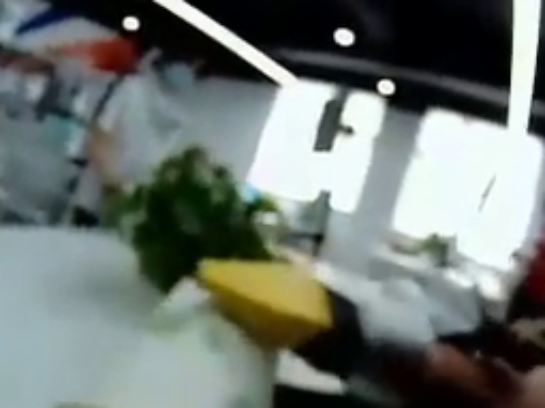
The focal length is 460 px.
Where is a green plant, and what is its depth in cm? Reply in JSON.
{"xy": [182, 218], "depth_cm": 79.3}
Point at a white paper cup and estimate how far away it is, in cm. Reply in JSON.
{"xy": [187, 391], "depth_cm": 13.0}
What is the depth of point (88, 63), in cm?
484.0
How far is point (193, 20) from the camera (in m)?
4.25
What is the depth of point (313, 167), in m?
5.63
